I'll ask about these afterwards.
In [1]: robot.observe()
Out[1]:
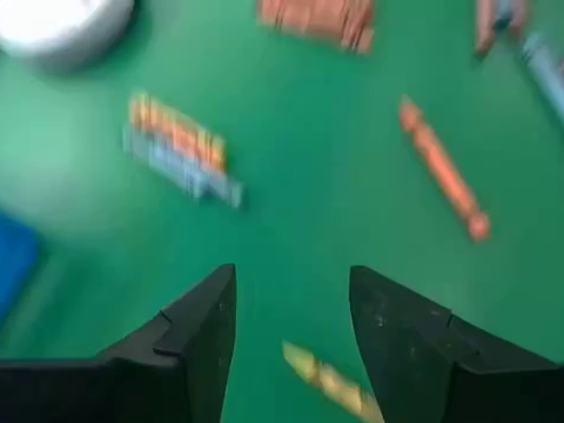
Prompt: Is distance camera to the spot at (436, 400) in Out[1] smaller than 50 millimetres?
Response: No.

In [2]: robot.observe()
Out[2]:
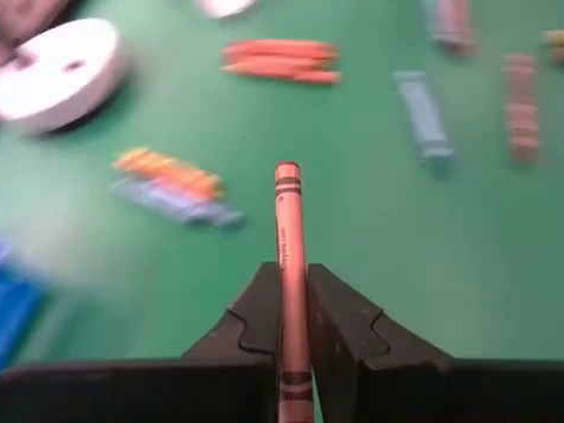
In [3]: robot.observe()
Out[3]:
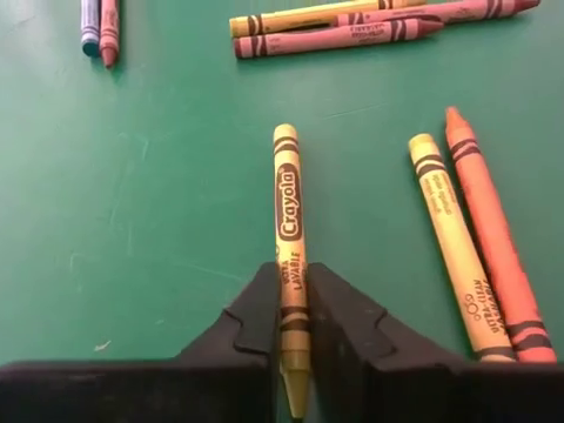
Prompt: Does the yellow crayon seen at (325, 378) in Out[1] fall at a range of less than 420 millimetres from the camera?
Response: Yes.

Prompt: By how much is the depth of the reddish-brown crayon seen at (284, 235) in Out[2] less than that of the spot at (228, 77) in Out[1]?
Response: 175 millimetres.

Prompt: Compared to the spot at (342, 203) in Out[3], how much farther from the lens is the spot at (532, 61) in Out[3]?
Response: 21 millimetres.

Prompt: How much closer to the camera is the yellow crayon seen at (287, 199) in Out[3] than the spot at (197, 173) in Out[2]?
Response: 176 millimetres.

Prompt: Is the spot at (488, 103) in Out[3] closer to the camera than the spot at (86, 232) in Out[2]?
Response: Yes.

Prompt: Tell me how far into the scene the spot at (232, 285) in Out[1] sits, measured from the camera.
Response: 92 millimetres.

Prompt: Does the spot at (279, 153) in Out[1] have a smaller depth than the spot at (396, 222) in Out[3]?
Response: No.

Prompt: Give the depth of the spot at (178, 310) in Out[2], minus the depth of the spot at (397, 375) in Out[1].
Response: 157 millimetres.

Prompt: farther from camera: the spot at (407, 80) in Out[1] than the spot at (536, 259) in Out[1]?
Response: Yes.

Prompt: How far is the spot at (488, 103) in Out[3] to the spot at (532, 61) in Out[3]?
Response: 25 millimetres.

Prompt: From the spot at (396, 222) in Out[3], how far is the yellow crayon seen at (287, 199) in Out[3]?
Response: 31 millimetres.

